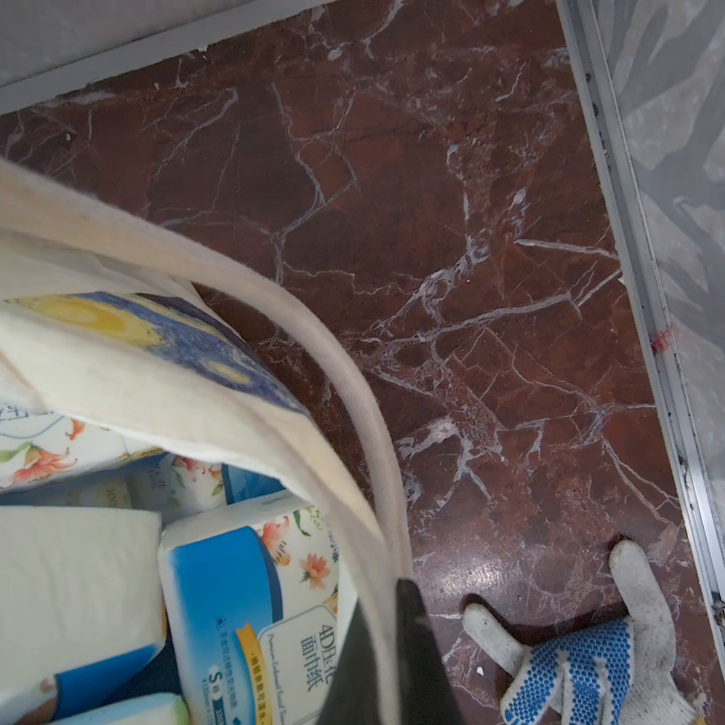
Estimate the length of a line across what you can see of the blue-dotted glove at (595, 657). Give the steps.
Physical size: about 15.4 cm
Edges: (503, 696), (672, 626)
Apparent size = sqrt((672 - 503)^2 + (696 - 626)^2) = 183 px
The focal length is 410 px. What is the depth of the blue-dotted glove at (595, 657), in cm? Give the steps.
Depth = focal length * physical size / apparent size = 410 * 15.4 / 183 = 34.5 cm
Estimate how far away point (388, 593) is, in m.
0.08
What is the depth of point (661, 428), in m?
0.34
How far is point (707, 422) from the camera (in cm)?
37.4
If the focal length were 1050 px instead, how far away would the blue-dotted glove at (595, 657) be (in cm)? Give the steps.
Depth = focal length * physical size / apparent size = 1050 * 15.4 / 183 = 88.4 cm
